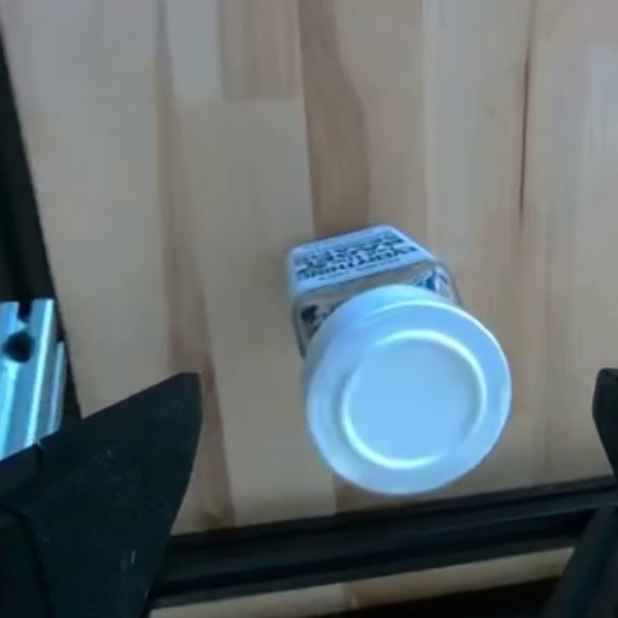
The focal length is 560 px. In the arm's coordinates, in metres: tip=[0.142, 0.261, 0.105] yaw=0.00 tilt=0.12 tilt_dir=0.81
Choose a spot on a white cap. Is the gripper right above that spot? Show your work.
White cap: at (404, 393)
Spot straight below the gripper: (409, 391)
Error right in the image ≈ -0.001 m
Error up in the image ≈ -0.001 m
Image right, in the arm's axes = (cos(yaw), sin(yaw)) = (cos(0.00), sin(0.00)) = (1.000, 0.000)
Image up, in the arm's axes = (-sin(yaw), cos(yaw)) = (0.000, 1.000)
Move = error right * image right + error up * image up = -0.001 * (1.000, 0.000) + (-0.001) * (0.000, 1.000) = (-0.001, -0.001) m
Goal = tip + move = (0.142, 0.261) + (-0.001, -0.001) = (0.141, 0.260) m
Distance to move = sqrt((-0.001)^2 + (-0.001)^2) = 0.001 m
Lined up (within 0.02 m)? 0.001 < 0.02, so yes
